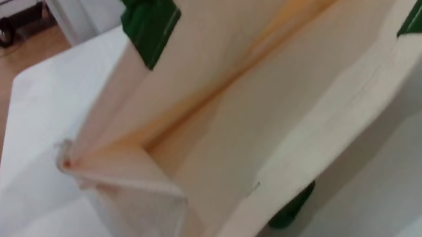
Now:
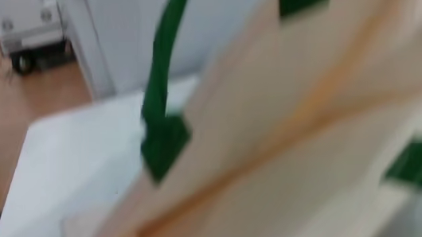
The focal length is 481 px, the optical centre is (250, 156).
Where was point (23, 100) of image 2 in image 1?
[10, 72]
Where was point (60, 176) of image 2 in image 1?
[52, 118]
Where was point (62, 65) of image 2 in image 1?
[42, 31]
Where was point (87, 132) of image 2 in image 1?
[73, 72]
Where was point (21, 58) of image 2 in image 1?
[0, 30]
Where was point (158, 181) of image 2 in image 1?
[146, 62]
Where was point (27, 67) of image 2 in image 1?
[7, 38]
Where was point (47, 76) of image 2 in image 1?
[29, 44]
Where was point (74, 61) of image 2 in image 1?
[53, 24]
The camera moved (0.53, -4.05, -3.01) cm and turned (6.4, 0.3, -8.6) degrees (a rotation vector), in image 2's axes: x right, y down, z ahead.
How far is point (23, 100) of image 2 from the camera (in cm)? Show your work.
In image 1: (10, 72)
Lens distortion: small
With the camera's turn undone = (10, 72) rotated by (-6.4, -0.3, 8.6) degrees = (22, 92)
Shift in y = 92 - 100 = -8 px, too small to triangulate
Depth ≈ 269.1 cm
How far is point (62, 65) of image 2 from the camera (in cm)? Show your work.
In image 1: (42, 31)
Lens distortion: small
With the camera's turn undone = (42, 31) rotated by (-6.4, -0.3, 8.6) degrees = (61, 58)
Shift in y = 58 - 65 = -7 px, too small to triangulate
Depth ≈ 301.7 cm
